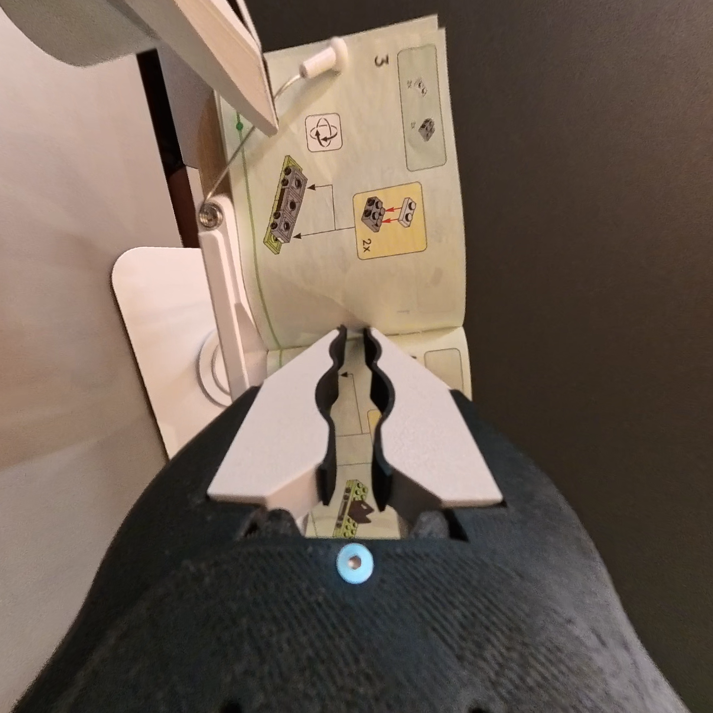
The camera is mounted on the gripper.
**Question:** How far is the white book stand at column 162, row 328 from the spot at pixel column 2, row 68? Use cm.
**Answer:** Just about 17.0 centimeters.

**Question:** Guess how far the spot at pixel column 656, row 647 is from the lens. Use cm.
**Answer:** 16.2 centimeters, roughly.

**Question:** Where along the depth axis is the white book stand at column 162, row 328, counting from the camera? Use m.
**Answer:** Roughly 0.247 meters from the viewpoint.

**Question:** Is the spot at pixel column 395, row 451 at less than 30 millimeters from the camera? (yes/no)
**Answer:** No.

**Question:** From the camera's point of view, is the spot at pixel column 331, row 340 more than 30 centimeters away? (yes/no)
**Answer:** No.

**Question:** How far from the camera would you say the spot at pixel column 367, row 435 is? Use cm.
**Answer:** The depth is 16.3 centimeters.

